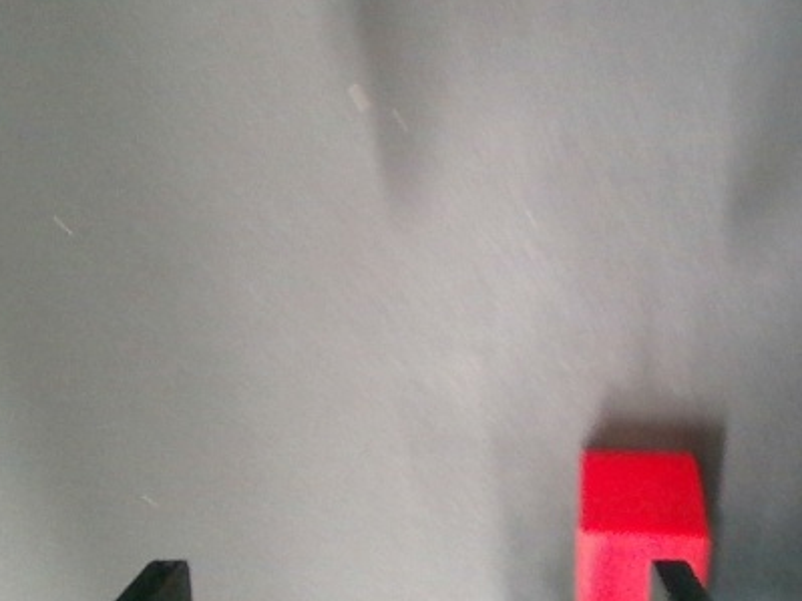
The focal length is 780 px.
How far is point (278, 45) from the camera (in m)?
0.196
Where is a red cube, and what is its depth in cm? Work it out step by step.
Location: (640, 497)
Endpoints: (578, 534), (709, 538)
Span in the image = √((709 - 578)² + (538 - 534)²) = 131 px
Actual span ≈ 3.4 cm
Distance = focal length · actual span / span in the image = 780 · 3.4 / 131 = 20.2 cm
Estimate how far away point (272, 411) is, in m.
0.256
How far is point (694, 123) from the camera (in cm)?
18.6
